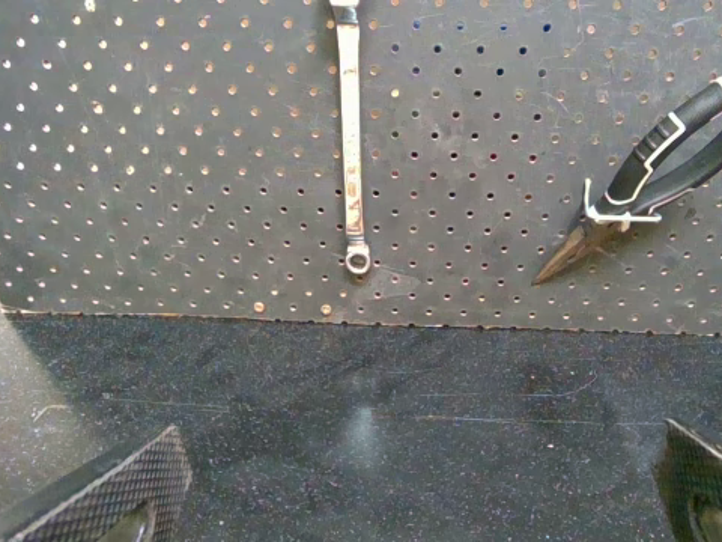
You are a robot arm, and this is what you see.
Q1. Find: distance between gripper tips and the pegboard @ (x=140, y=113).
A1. 31.9 cm

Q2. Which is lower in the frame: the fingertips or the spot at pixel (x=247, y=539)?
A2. the spot at pixel (x=247, y=539)

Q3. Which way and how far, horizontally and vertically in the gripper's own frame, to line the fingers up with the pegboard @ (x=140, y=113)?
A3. left 19.5 cm / up 2.5 cm

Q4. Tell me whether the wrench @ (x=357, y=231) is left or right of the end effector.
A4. left

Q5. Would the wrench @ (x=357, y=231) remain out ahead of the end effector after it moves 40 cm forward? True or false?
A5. false

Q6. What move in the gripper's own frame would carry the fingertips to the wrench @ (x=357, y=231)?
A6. left 5.3 cm / down 5.4 cm / forward 24.7 cm

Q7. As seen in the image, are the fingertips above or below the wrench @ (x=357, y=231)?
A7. below

